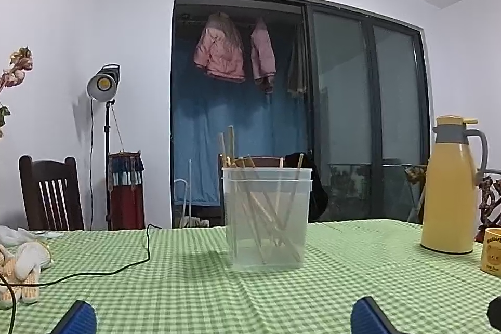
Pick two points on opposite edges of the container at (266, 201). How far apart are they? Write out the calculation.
True span ≈ 14.0 cm
Opposite edges: (226, 219), (307, 219)
Span in pixels = 307 - 226 = 81 px
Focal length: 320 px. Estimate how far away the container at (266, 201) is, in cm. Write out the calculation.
Depth = focal length × true span / span in pixels = 320 × 14.0 / 81 = 55.3 cm
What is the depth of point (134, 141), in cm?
208.3
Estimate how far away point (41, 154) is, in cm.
130.3
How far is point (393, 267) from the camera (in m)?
0.523
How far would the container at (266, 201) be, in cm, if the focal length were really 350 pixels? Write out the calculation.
Depth = focal length × true span / span in pixels = 350 × 14.0 / 81 = 60.5 cm
